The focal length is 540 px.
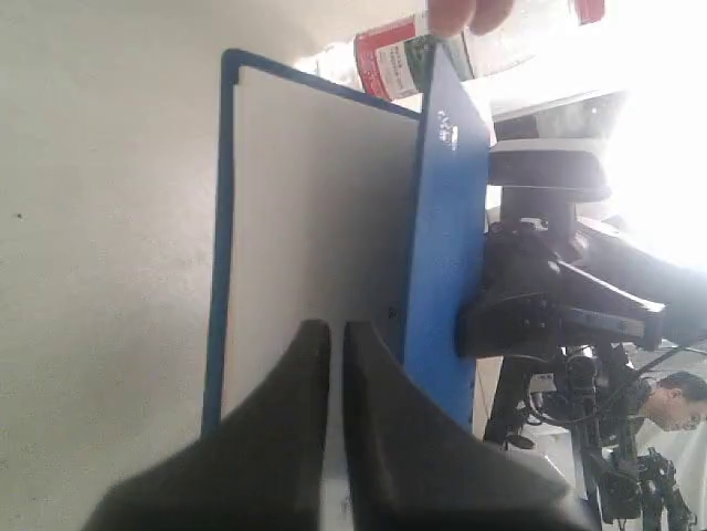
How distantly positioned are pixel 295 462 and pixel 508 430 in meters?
1.578

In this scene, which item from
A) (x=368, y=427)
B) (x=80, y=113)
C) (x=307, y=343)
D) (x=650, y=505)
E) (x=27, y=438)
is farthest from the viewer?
(x=650, y=505)

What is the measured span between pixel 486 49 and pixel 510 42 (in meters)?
0.019

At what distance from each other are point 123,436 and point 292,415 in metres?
0.173

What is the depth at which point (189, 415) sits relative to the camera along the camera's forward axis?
0.836ft

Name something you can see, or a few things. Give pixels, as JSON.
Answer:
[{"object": "white pages", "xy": [315, 221]}]

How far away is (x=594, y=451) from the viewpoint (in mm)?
1276

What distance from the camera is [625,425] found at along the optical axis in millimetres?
1224

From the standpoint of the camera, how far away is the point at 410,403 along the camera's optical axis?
3.28 inches

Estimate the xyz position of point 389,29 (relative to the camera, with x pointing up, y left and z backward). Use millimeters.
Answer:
(173, -31, -448)

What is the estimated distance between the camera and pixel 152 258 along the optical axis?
253 mm

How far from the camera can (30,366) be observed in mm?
190

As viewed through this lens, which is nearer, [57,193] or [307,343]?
[307,343]

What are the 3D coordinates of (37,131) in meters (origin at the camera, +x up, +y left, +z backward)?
(0.042, 0.120, -0.210)

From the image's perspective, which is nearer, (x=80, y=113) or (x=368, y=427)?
(x=368, y=427)

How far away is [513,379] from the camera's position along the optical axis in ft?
4.153

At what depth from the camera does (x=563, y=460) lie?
146.5cm

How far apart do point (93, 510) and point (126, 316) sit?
2.88 inches
